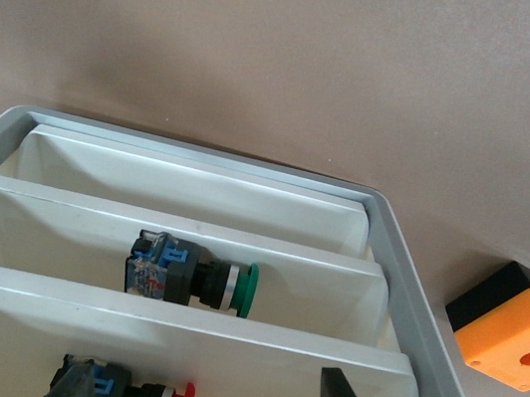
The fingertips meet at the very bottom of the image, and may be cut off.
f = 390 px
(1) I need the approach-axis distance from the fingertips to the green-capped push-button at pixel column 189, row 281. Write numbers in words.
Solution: Seven centimetres.
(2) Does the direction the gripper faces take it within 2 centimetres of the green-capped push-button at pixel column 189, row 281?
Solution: No.
